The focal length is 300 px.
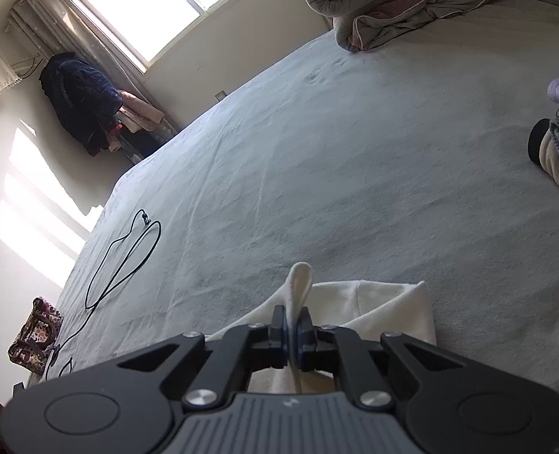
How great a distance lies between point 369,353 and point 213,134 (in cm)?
86.2

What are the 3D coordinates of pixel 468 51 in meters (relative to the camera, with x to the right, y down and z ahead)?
(0.296, -0.285, 0.340)

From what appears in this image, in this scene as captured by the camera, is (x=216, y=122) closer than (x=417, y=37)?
No

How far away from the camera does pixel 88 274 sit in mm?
877

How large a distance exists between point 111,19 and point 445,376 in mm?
2861

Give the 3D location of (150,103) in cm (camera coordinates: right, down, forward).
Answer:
(-108.7, -104.4, 217.1)

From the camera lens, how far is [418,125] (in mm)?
312

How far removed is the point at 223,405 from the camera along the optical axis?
0.055m

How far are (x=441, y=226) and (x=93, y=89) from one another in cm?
236.1

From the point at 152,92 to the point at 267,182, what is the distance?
2.250 meters

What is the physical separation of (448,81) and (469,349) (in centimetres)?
35.3

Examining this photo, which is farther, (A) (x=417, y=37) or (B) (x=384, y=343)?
(A) (x=417, y=37)

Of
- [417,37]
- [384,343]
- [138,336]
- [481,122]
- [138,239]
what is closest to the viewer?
[384,343]

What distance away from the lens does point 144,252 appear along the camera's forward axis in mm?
610

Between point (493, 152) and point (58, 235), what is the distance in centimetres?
224.6

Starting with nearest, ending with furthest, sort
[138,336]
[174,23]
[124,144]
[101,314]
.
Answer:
[138,336]
[101,314]
[174,23]
[124,144]

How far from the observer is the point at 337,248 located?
27.7cm

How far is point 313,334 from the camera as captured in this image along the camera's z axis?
10.0 cm

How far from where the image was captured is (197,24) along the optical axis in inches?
69.89

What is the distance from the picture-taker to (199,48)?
1902mm

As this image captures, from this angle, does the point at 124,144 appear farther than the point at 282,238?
Yes

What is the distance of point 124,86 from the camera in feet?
6.526

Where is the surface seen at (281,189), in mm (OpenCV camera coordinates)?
(2, -51, 408)
